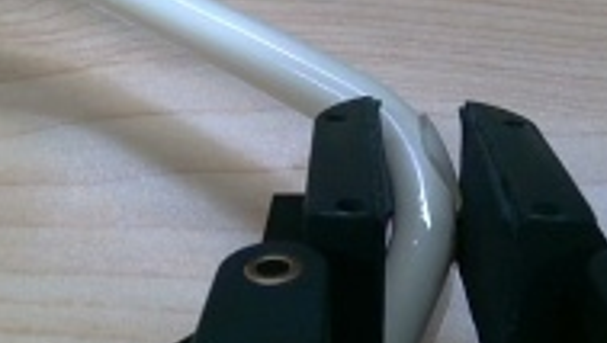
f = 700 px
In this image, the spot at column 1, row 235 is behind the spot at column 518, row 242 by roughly 8.8 cm.
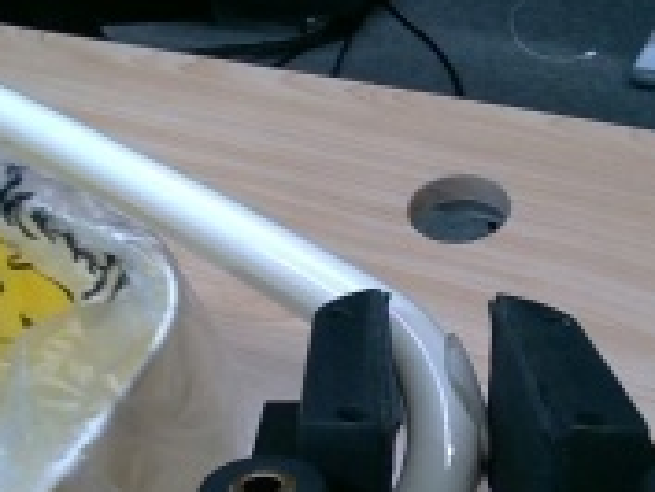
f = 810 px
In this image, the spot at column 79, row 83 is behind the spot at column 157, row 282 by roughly 36.6 cm.
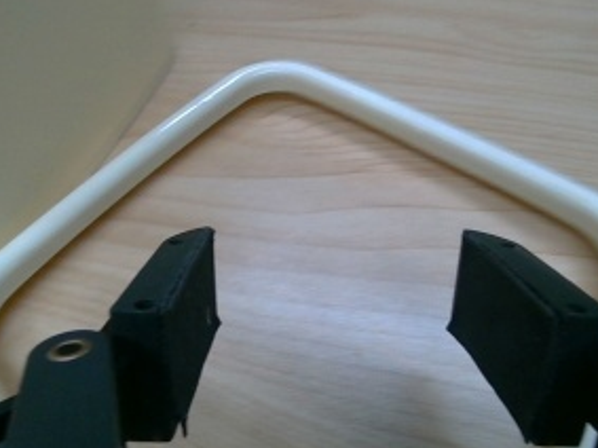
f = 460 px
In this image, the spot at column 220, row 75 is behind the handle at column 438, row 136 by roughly 4.8 cm.
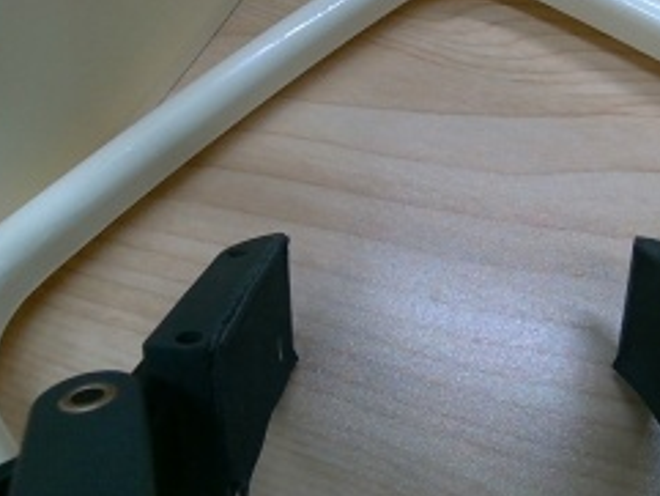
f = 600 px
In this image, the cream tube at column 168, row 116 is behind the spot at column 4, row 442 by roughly 2.4 cm.
